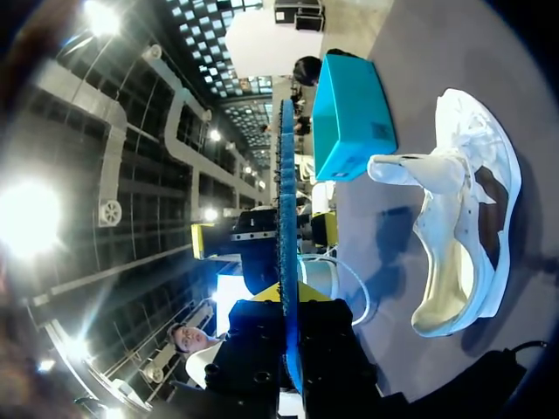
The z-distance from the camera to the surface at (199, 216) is 20.1ft.
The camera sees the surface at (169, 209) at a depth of 15.5ft.
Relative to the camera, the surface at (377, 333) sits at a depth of 1.3ft.
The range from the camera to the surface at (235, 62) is 13.2ft.
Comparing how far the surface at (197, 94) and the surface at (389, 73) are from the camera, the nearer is the surface at (389, 73).
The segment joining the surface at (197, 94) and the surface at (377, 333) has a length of 24.3ft.
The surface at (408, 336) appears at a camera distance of 0.9ft.
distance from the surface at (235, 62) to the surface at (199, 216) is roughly 17.9ft
